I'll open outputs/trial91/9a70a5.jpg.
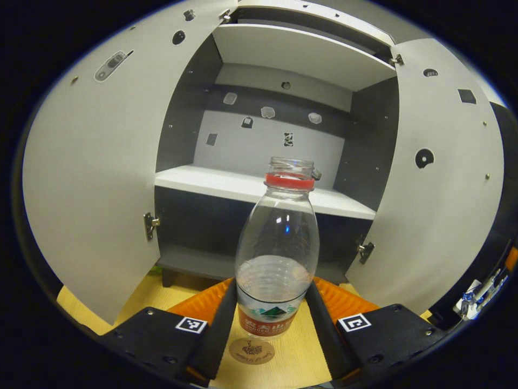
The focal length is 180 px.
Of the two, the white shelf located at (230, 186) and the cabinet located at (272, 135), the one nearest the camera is the white shelf.
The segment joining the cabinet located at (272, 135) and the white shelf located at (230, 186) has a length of 297 mm.
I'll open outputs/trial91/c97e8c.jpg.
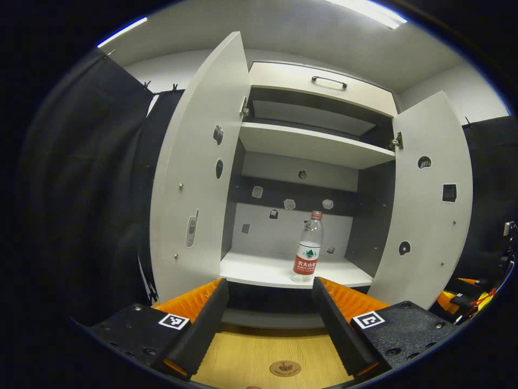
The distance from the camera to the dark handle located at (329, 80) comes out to 420 mm.
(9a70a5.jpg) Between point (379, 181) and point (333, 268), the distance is 279 mm.
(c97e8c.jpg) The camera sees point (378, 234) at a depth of 452 mm.
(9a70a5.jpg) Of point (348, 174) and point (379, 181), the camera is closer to point (379, 181).
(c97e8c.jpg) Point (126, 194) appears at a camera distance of 732 mm.
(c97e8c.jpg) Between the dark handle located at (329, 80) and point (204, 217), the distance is 591 mm.
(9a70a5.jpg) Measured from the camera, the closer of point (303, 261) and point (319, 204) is point (303, 261).
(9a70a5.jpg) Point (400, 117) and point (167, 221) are 604 mm apart.
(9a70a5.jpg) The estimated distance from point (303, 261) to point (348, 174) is 489 mm.
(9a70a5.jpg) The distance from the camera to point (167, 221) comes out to 361 mm.
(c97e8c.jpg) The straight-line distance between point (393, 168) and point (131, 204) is 1201 mm.
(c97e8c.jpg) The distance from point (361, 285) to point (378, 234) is 199 mm.
